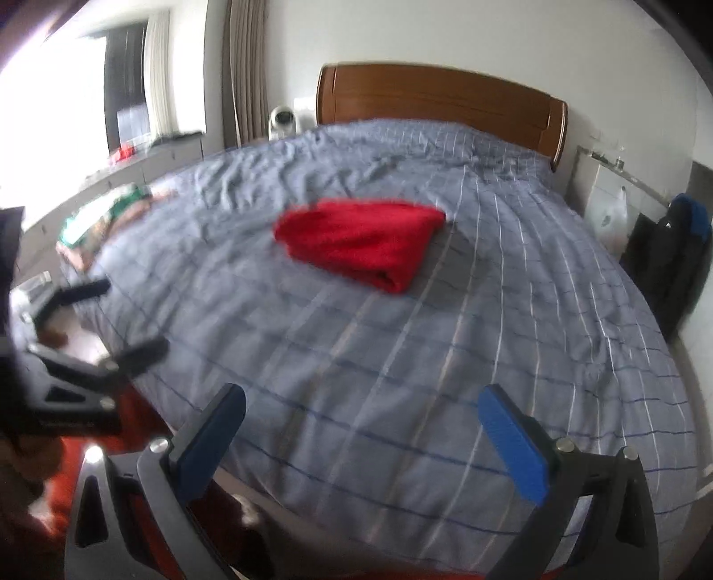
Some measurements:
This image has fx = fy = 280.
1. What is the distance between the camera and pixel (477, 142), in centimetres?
120.4cm.
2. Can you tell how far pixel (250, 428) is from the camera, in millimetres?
Pixel (250, 428) sits about 204mm away.
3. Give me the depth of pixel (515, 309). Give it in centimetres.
It's about 30.6cm away.
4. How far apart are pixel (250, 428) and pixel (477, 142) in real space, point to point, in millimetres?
Straight line: 1588mm.
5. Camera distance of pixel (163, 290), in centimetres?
The camera is 30.8cm from pixel (163, 290).
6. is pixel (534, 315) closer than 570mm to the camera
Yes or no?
yes
